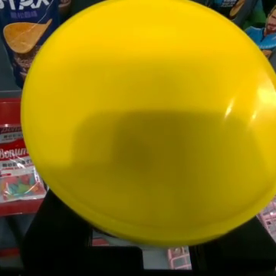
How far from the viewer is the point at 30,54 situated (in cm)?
26.9

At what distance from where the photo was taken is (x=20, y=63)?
279 millimetres

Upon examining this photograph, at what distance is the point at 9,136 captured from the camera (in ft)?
2.321

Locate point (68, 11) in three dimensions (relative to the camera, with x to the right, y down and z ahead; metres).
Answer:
(-0.114, -0.209, 0.411)

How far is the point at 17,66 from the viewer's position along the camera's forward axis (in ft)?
0.939

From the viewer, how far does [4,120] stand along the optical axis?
330 millimetres

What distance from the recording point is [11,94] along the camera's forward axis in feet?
1.055

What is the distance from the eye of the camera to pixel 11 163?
26.38 inches

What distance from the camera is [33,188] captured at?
2.189 ft

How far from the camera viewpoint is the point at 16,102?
320 mm
